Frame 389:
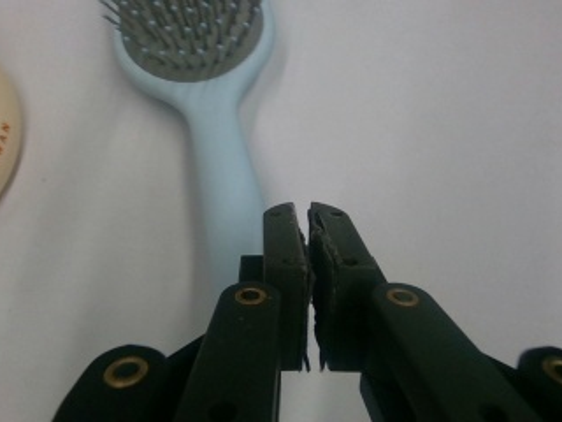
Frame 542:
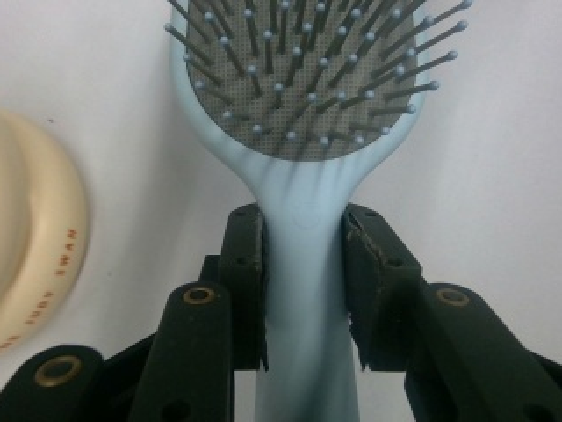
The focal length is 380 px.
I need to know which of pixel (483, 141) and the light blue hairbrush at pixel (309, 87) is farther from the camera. pixel (483, 141)
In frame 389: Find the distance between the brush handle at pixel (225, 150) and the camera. 15.2cm
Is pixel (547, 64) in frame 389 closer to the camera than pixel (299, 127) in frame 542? no
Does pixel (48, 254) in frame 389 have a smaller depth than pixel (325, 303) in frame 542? no
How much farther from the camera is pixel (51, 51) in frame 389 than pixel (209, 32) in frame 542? 9.8cm
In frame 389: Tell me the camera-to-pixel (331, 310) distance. 7.5cm
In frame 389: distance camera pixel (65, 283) 15.1cm
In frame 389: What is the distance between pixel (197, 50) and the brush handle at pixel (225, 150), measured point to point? 4.4cm
